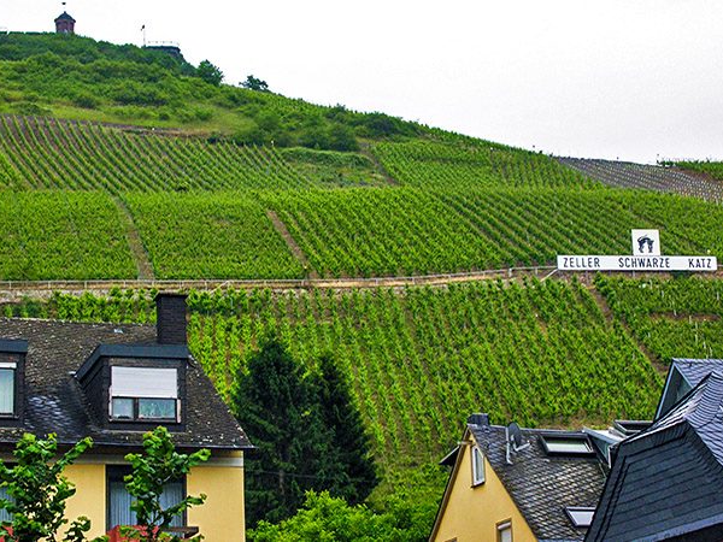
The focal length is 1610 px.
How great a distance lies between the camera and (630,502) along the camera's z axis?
2269 cm

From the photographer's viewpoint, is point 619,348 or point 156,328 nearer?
point 156,328

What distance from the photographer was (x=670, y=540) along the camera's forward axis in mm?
21270

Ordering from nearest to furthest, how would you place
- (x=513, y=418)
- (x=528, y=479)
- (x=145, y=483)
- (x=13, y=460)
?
(x=145, y=483) → (x=13, y=460) → (x=528, y=479) → (x=513, y=418)

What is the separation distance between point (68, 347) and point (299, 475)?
15.8 meters

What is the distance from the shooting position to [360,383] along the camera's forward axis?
7107 cm

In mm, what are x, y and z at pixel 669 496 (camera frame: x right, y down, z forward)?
(4153, 3048, 21724)

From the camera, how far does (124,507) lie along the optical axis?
28.5 m

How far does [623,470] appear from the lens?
23.1 metres

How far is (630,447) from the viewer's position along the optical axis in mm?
23001

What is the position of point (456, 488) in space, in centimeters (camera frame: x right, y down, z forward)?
(211, 485, 3582)

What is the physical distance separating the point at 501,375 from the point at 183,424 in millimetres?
44838

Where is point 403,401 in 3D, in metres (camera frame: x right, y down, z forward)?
(1.78, 5.60, 68.85)

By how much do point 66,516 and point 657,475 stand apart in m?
10.9

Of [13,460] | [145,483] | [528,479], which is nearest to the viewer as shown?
[145,483]

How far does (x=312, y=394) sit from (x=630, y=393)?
24993mm

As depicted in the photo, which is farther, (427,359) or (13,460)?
(427,359)

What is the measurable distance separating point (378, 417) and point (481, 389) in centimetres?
617

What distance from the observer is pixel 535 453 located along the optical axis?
33749 mm

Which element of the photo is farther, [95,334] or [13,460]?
[95,334]

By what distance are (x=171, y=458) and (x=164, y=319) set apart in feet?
38.0

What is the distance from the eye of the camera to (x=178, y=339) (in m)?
32.6

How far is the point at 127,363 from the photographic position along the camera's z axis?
29467 mm
